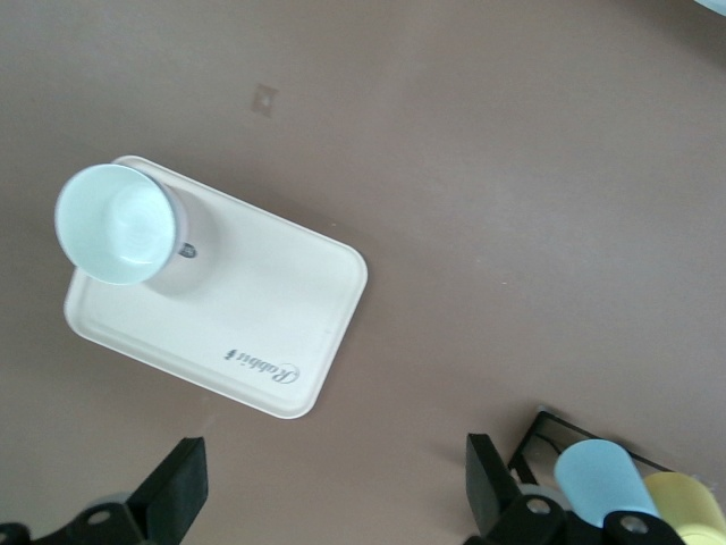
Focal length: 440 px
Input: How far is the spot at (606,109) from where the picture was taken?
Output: about 45.3 centimeters
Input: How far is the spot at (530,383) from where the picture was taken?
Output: about 51.0 centimeters
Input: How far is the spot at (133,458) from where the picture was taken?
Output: about 53.9 centimeters
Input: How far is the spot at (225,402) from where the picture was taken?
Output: about 52.3 centimeters
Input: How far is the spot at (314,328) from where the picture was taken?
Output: about 50.3 centimeters
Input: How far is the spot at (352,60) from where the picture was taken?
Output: about 45.0 centimeters
